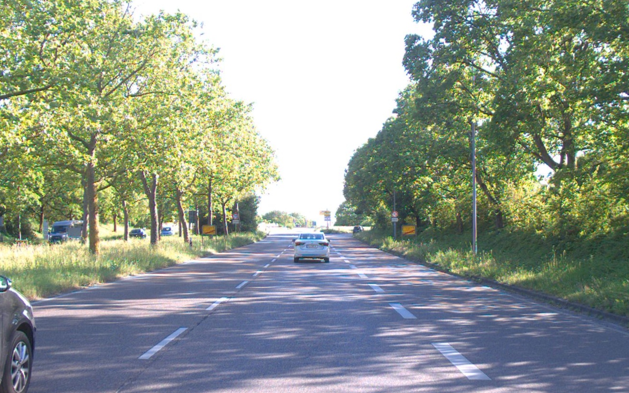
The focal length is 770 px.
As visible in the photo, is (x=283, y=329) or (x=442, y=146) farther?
(x=442, y=146)

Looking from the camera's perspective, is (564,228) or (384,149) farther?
(384,149)

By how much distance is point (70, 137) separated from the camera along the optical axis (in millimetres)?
34196

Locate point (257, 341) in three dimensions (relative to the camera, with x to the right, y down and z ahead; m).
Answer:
(-0.83, 2.03, 11.28)

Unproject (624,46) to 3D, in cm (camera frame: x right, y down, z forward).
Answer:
(831, -382, 2056)

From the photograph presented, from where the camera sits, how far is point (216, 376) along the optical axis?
8.63m

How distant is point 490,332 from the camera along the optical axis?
41.5 ft

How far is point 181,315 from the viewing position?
1492 centimetres

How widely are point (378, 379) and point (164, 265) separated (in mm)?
25048

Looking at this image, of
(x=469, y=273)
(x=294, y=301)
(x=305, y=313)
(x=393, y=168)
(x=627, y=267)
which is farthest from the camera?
(x=393, y=168)

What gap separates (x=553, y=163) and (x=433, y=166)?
20276 mm

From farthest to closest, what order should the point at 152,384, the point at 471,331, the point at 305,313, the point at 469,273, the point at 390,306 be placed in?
the point at 469,273, the point at 390,306, the point at 305,313, the point at 471,331, the point at 152,384

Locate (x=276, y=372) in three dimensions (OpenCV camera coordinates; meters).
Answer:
(-0.44, 1.93, 8.84)

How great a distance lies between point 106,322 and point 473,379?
7.59m

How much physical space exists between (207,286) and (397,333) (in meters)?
11.5

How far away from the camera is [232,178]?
2595 inches

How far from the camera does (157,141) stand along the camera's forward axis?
37.2 meters

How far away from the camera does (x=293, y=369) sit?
8.98 m

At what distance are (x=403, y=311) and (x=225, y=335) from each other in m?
5.14

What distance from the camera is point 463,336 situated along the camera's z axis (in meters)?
12.0

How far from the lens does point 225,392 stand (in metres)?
7.73

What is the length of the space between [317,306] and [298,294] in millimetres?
3468

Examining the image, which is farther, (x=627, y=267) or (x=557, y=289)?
(x=627, y=267)
